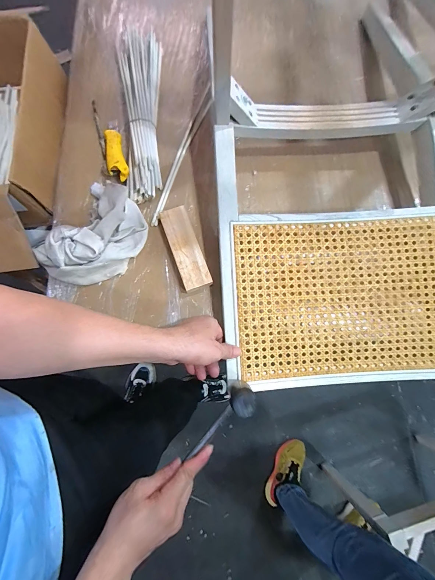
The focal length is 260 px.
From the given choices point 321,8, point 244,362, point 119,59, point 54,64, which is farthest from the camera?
point 321,8

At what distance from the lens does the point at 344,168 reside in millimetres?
563

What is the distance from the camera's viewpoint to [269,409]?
114.9 centimetres

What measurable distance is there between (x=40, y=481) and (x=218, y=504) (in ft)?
3.153

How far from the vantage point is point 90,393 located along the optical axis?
2.187ft

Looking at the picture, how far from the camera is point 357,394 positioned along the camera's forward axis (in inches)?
47.11

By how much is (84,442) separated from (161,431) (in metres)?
0.233

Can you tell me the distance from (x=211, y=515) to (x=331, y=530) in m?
0.529

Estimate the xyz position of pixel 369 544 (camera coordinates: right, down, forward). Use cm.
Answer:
(36.3, 60.8, 62.6)

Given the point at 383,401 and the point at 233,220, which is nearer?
the point at 233,220

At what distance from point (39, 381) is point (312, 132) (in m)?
0.688

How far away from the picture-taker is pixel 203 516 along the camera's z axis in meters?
1.040

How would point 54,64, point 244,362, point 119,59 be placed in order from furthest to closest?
1. point 119,59
2. point 54,64
3. point 244,362

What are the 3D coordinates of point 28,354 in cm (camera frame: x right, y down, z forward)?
(-19.6, 6.7, 27.1)

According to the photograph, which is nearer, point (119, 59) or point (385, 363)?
point (385, 363)

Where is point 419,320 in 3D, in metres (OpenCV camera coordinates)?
(0.356, 0.054, 0.462)

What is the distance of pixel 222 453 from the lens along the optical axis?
1.111 m

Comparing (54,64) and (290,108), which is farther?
(54,64)

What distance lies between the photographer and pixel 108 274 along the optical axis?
488mm

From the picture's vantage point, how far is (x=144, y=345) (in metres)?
0.334

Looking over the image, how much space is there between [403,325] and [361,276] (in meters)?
0.113

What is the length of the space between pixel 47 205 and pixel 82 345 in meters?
0.375

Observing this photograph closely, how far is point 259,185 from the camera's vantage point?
21.87 inches
